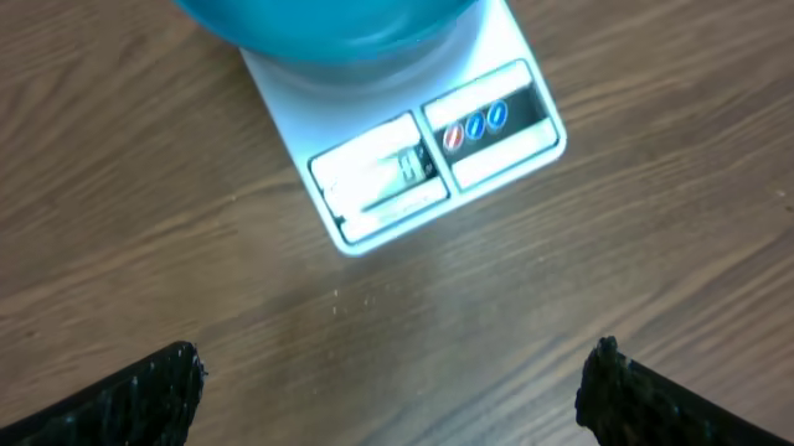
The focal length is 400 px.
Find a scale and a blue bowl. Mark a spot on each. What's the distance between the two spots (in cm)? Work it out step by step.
Scale: pixel (410, 140), depth ≈ 23.3 cm
Blue bowl: pixel (326, 31), depth ≈ 21.5 cm
Difference across the image ≈ 7.1 cm
Depth difference = 23.3 − 21.5 = 1.8 cm
Total distance = √(difference across the image² + depth difference²) = √(7.1² + 1.8²) = 7.3 cm
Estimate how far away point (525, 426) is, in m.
0.247
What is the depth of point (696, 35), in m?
0.256
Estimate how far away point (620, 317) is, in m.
0.250
